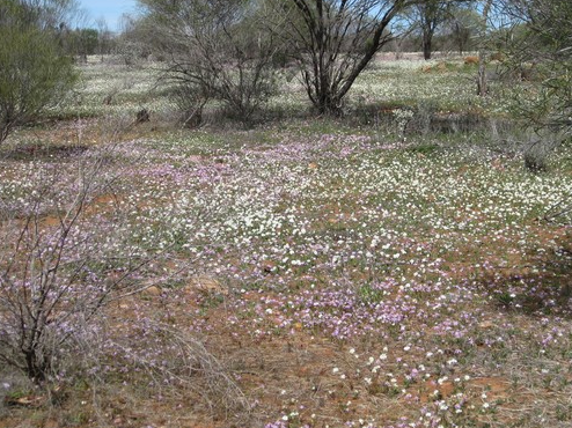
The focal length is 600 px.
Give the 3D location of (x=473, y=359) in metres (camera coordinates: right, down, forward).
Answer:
(1.73, 1.35, 5.53)

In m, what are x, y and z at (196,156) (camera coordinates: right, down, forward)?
(-2.32, -1.49, 15.52)

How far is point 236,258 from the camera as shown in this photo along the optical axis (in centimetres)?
855

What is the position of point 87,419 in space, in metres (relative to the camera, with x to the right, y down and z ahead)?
(-1.51, 1.56, 4.60)

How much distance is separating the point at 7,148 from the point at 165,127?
16.9ft

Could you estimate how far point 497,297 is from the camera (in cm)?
698

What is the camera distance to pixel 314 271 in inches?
312

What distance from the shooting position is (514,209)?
1021cm

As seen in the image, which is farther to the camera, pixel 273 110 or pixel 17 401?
pixel 273 110

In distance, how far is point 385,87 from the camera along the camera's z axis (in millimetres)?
31434

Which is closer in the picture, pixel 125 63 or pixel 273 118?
pixel 273 118

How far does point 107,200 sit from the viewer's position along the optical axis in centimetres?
1149

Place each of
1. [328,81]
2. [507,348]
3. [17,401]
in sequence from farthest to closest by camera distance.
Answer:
[328,81], [507,348], [17,401]

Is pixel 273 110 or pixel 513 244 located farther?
pixel 273 110

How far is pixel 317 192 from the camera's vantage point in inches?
464

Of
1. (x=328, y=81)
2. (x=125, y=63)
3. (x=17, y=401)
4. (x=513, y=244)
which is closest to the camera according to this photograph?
(x=17, y=401)

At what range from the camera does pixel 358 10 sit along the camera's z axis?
20.1m

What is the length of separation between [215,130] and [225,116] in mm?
1793

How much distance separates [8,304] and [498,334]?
4.54 m

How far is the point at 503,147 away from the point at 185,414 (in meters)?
12.1

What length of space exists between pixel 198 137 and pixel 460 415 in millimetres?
15225

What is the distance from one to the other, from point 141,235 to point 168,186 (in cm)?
352

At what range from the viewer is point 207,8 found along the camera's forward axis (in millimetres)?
20674
